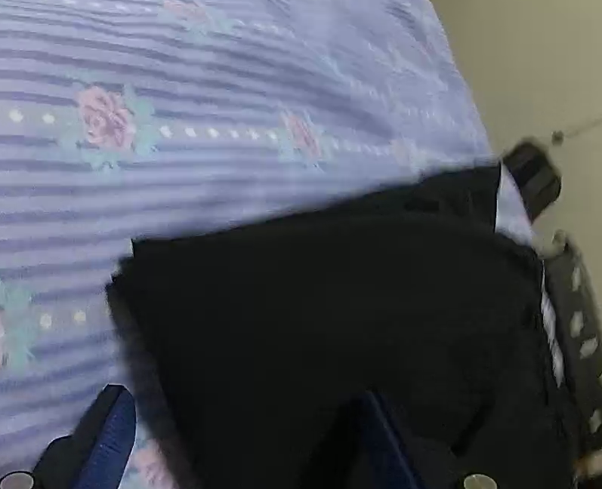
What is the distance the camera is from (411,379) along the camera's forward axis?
0.485 ft

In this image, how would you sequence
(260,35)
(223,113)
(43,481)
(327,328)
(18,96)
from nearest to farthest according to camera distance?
(43,481) < (18,96) < (327,328) < (223,113) < (260,35)

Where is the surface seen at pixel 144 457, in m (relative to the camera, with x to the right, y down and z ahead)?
(-0.036, 0.050, 0.096)

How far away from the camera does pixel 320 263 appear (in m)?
0.136

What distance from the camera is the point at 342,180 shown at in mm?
197

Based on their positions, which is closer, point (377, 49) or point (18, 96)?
point (18, 96)

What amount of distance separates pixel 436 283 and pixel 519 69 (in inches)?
81.09

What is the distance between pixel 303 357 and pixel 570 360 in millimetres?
1471

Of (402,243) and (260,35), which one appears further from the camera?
(260,35)

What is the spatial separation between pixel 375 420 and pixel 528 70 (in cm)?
212.9

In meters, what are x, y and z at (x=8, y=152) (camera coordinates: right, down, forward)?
(-0.068, -0.023, 0.093)

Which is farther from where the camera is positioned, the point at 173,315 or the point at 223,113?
the point at 223,113

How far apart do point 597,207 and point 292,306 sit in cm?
197.4

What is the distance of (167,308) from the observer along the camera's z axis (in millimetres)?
106

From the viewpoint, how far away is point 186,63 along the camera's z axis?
148 mm

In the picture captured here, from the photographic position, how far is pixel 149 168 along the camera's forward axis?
124mm

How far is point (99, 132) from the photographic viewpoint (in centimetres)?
11.5

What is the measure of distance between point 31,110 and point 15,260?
0.041 meters

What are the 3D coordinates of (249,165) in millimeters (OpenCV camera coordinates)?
(-17, -27, 155)

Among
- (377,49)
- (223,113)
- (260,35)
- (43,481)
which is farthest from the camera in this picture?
(377,49)

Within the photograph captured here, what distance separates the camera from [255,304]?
11.9 centimetres

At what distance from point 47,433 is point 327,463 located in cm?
7.3

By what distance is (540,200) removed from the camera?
1.685 metres
